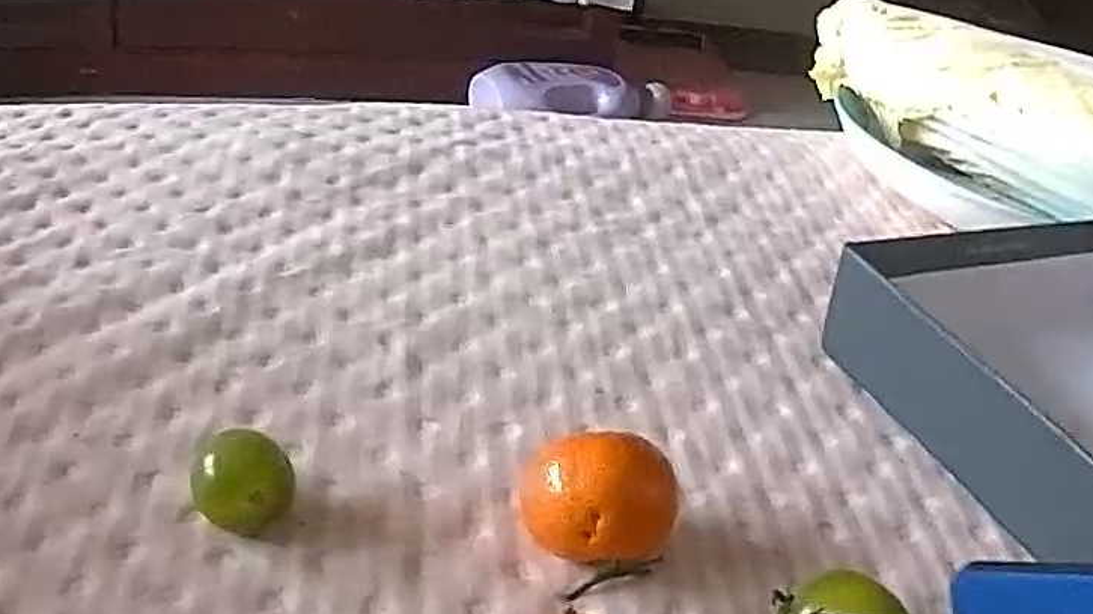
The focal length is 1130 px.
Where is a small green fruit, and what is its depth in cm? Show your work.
Position in the image: (238, 474)
Edges: (204, 444), (279, 519)
Apparent span = √((279 - 204)² + (519 - 444)²) = 106 px
Physical span ≈ 2.8 cm
Distance from the camera = focal length × physical span / apparent span = 1130 × 2.8 / 106 = 29.8 cm
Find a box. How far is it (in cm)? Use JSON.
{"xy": [1041, 358], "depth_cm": 40.1}
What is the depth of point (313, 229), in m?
0.438
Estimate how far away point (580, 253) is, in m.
0.442
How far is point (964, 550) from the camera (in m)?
0.311
